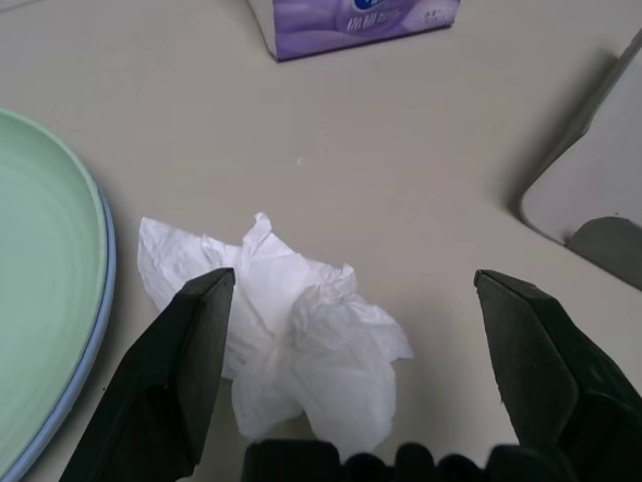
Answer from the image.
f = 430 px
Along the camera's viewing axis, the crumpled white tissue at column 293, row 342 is 133 mm out.
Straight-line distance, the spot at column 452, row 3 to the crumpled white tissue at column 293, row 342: 233 mm.
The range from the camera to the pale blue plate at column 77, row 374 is 139 mm.
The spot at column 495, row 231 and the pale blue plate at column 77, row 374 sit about 176 mm from each other.
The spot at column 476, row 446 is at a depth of 148 mm.
